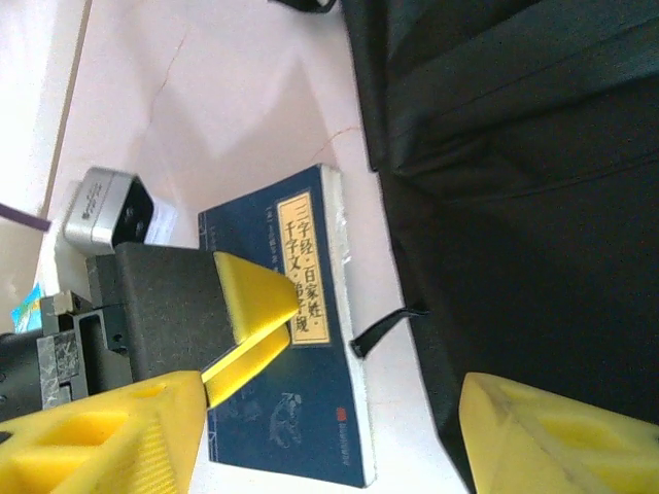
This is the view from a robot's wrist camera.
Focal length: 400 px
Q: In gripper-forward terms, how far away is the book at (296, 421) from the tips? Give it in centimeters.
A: Close to 10.5 cm.
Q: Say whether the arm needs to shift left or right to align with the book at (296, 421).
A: From what I can see, left.
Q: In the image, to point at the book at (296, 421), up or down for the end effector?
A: Down from the camera's view.
